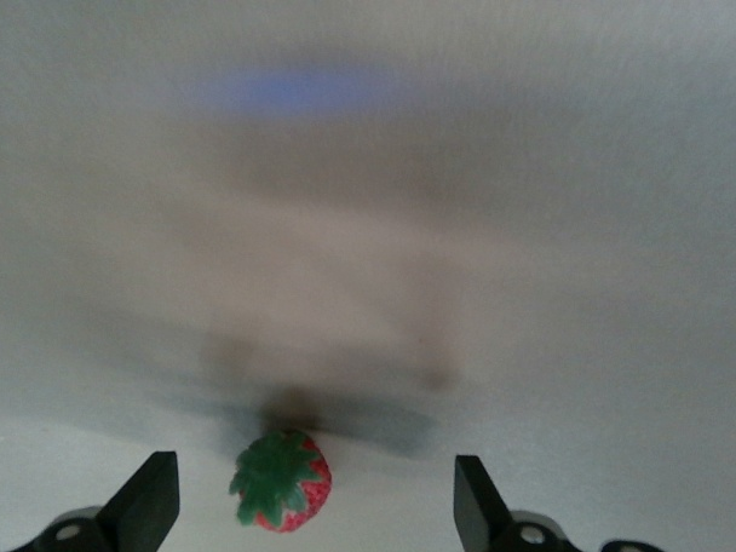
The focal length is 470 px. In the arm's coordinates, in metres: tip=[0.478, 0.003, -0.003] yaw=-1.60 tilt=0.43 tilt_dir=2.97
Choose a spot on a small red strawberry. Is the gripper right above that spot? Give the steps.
Small red strawberry: at (282, 481)
Going straight down, the gripper lands at: (320, 462)
Gap right in the image ≈ -0.009 m
Gap up in the image ≈ 0.013 m, after correcting for the viewing angle (in raw pixels, the point is below the landing spot)
Image right, in the arm's axes = (cos(yaw), sin(yaw)) = (cos(-1.60), sin(-1.60)) = (-0.029, -1.000)
Image up, in the arm's axes = (-sin(yaw), cos(yaw)) = (1.000, -0.029)
Move = gap right · image right + gap up · image up = -0.009 · (-0.029, -1.000) + 0.013 · (1.000, -0.029) = (0.013, 0.009) m
New position = tip + move = (0.478, 0.003) + (0.013, 0.009) = (0.491, 0.012) m
Distance to move = √(0.013² + 0.009²) = 0.016 m
Lined up (within 0.02 m)? 0.016 < 0.02, so yes
